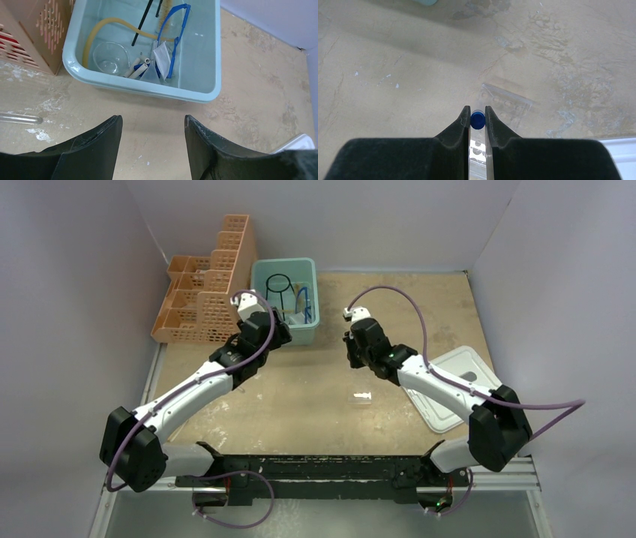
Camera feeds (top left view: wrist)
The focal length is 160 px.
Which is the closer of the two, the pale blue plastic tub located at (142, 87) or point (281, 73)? The pale blue plastic tub located at (142, 87).
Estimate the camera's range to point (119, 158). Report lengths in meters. About 0.303 m.
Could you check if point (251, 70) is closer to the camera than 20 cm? No.
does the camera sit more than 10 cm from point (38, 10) Yes.
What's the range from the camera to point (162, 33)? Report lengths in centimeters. About 34.7 cm.
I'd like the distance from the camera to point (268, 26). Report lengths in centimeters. About 58.3 cm.
